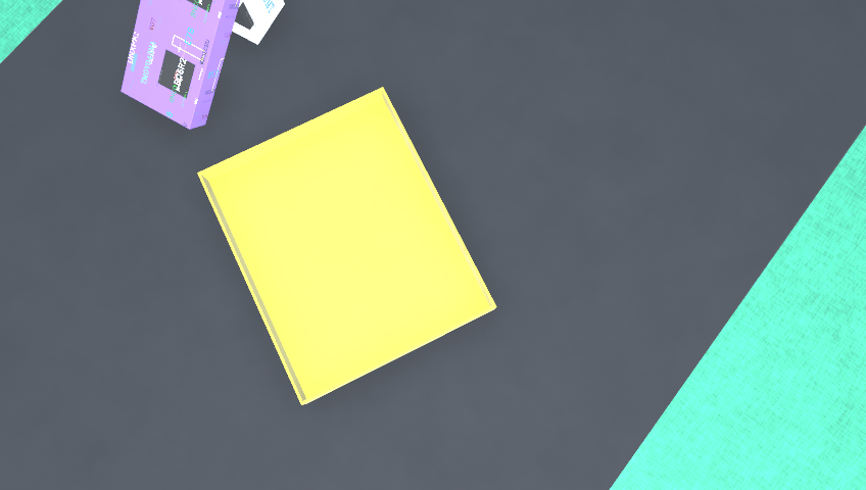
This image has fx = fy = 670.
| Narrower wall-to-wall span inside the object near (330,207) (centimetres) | 19.8 centimetres |
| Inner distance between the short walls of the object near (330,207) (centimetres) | 24.4 centimetres |
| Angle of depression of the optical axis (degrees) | 79 degrees |
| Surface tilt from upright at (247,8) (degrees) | 0 degrees |
